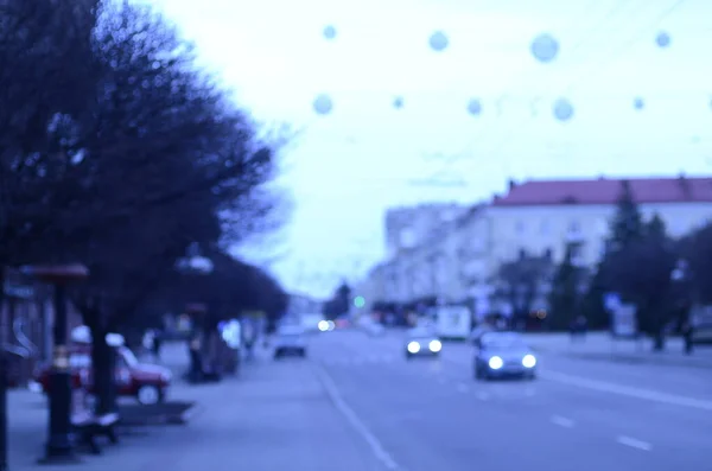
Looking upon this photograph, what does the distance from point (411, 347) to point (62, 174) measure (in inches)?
1987

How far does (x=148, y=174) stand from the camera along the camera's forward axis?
1438 cm

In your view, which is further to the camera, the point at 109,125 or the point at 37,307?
the point at 37,307

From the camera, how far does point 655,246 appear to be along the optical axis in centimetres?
6112

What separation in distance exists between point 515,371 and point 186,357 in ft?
115

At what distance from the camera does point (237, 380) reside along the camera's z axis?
48781 mm

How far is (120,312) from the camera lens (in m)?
25.2

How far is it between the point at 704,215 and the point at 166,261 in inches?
2067

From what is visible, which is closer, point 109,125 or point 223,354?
point 109,125

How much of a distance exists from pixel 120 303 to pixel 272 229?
3.52m

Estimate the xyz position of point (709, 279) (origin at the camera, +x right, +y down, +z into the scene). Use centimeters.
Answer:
(1463, 182, 5181)

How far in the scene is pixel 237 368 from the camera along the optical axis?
56.2 m

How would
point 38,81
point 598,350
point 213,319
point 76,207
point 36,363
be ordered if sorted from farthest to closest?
point 598,350
point 213,319
point 36,363
point 76,207
point 38,81

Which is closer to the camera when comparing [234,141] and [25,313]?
[234,141]

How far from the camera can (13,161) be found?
41.0 ft

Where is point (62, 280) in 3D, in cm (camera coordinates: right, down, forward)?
(-433, 66, 1844)

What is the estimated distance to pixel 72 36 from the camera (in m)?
11.6

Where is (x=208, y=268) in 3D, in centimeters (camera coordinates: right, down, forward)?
(-369, 83, 3127)

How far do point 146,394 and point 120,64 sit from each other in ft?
77.4

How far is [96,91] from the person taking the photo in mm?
12039

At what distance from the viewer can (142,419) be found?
81.6 ft

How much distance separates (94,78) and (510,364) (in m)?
30.1

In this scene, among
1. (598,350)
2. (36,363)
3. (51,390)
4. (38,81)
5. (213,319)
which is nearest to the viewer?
(38,81)
